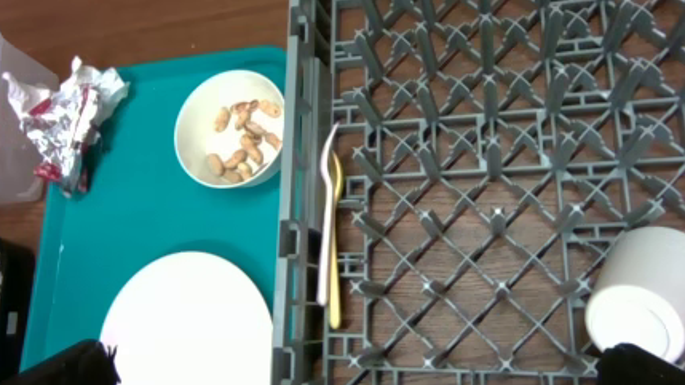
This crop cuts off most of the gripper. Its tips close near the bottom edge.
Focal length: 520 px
**Question:** what's the forward distance to the white cup at pixel <658, 288> from the fingertips along the approach axis
In cm, please.
**Answer:** 18.3 cm

**Question:** What is the lateral distance, with direction, from the gripper tips to the white cup at pixel <658, 288>, in cm?
**Answer:** Right by 18.1 cm

